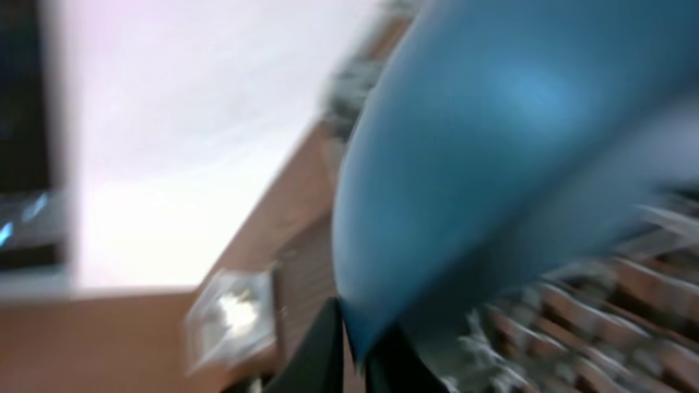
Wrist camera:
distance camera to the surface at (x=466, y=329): 12.7 inches.
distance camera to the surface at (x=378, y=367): 2.4 inches.
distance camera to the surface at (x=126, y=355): 42.0 inches.
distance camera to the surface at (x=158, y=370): 42.9 inches.
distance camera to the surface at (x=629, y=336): 9.1 inches.
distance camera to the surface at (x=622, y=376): 9.1 inches.
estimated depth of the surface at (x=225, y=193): 30.8 inches.
